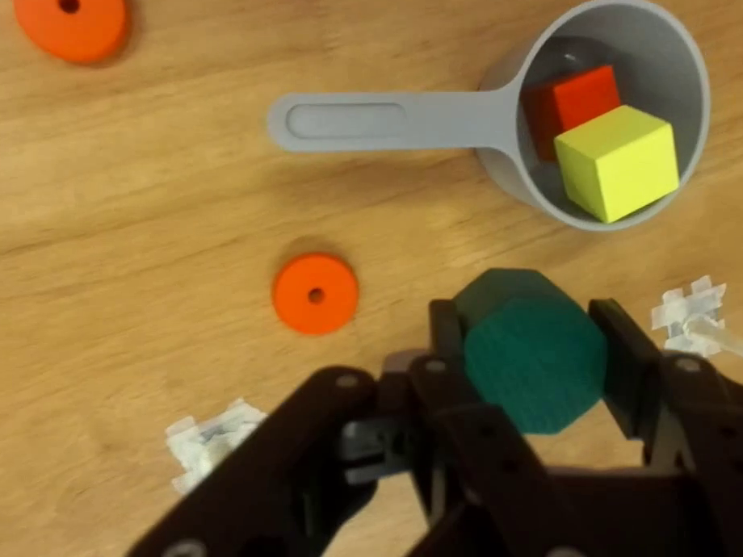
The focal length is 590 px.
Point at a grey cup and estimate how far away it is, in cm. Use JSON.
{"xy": [629, 35], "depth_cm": 23.6}
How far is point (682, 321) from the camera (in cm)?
32.7
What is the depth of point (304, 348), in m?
0.271
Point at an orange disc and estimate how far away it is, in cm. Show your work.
Location: (317, 285)
Edges: (272, 294), (358, 294)
Size in the image = 358 - 272 = 86 px
True size ~ 3.7 cm
Distance from the camera = focal length * true size / size in the image = 590 * 3.7 / 86 = 25.4 cm
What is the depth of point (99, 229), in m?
0.237
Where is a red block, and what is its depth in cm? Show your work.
Location: (572, 99)
Edges: (530, 128), (619, 100)
Size in the image = sqrt((619 - 530)**2 + (128 - 100)**2) = 93 px
True size ~ 4.0 cm
Distance from the camera = focal length * true size / size in the image = 590 * 4.0 / 93 = 25.4 cm
